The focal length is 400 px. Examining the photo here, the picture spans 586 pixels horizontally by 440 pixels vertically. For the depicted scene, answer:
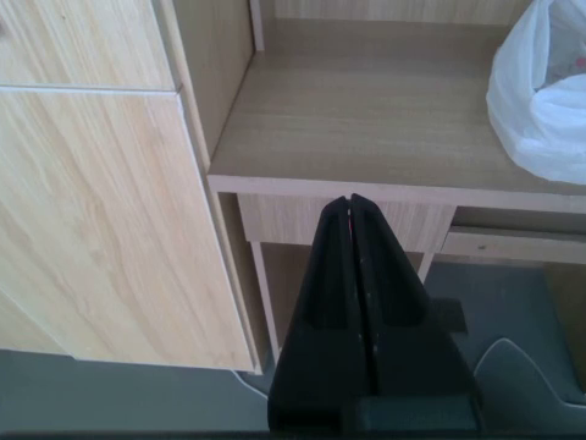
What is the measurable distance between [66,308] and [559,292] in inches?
45.50

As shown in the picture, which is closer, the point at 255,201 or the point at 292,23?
the point at 255,201

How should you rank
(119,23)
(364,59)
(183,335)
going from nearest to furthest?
1. (119,23)
2. (364,59)
3. (183,335)

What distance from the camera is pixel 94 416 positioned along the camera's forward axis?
91.3cm

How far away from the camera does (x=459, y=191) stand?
0.446 metres

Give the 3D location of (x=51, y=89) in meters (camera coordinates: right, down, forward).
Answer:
(-0.235, -0.127, 0.400)

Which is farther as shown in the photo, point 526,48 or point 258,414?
point 258,414

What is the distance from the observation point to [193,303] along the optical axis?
2.234 ft

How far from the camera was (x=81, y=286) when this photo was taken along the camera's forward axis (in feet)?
2.204

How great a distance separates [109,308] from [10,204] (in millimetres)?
264

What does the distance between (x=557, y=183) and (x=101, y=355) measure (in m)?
0.918

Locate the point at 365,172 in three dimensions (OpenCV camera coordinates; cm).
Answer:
(8.6, -5.4, 46.3)

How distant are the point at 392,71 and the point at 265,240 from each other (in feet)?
1.066

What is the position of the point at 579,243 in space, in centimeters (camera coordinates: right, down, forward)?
(38.5, 3.2, 51.5)

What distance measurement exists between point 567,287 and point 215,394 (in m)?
0.917

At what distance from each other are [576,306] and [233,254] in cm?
87.5

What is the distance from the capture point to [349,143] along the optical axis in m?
0.500

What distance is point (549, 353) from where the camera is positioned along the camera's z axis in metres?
0.963

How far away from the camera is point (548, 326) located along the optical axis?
3.289ft

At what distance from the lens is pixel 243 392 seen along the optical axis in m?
0.929

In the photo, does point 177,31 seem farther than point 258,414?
No

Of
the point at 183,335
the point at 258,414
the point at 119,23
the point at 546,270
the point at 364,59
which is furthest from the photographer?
the point at 546,270

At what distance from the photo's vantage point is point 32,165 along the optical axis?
47.6 centimetres
